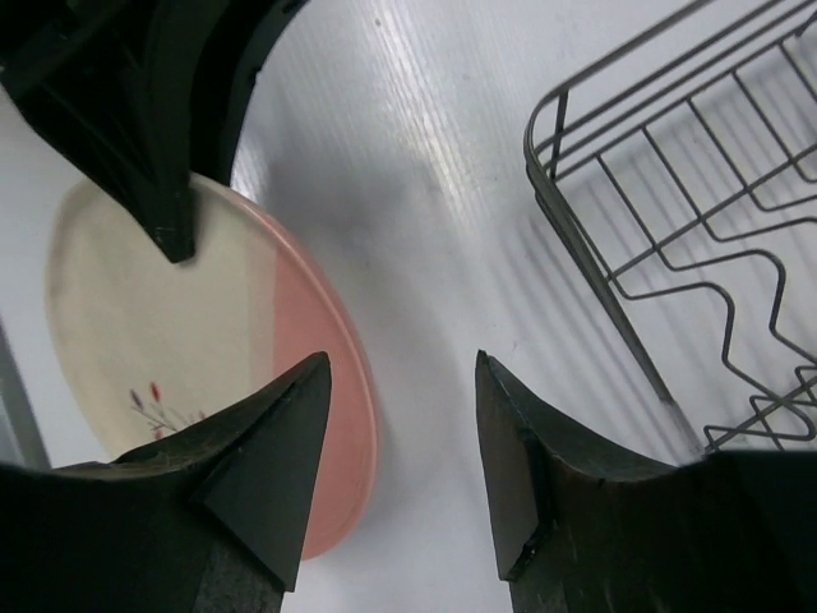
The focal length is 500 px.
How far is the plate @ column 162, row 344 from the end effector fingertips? 15.7 cm.
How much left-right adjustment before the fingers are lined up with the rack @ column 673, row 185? Right: 15.5 cm.
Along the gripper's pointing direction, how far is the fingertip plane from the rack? 16.3 cm.
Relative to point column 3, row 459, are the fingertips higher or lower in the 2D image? Higher.
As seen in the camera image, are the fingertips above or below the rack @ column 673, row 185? Below.
